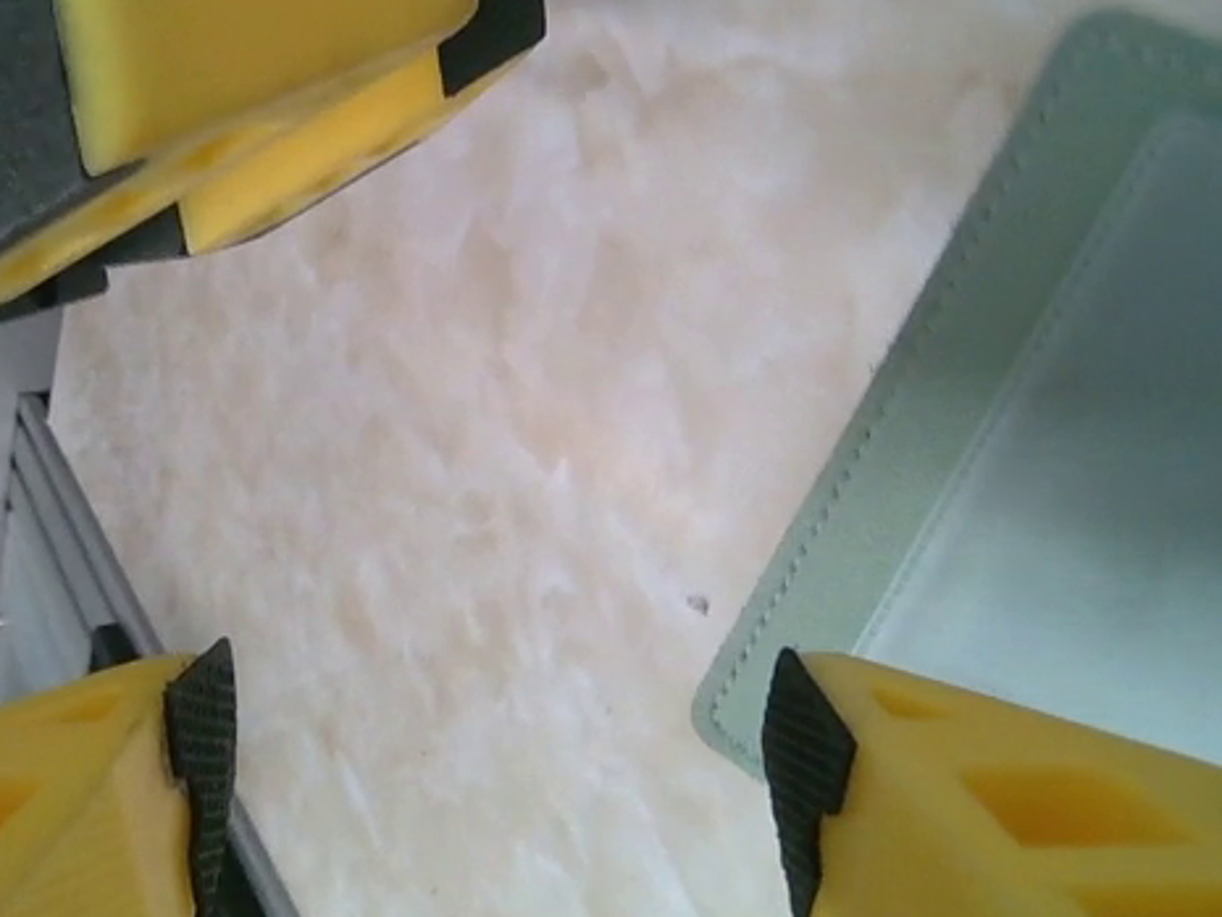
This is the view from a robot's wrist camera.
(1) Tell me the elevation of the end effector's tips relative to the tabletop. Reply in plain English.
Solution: I'd estimate 9 cm.
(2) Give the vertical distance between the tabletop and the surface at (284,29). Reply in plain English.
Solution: It's 11 cm up.
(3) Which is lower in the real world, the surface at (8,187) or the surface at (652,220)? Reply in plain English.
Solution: It's the surface at (652,220).
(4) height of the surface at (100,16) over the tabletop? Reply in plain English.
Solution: It's 12 cm up.
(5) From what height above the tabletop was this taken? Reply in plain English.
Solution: It's 15 cm up.
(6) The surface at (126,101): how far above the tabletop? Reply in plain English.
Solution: It's 12 cm up.
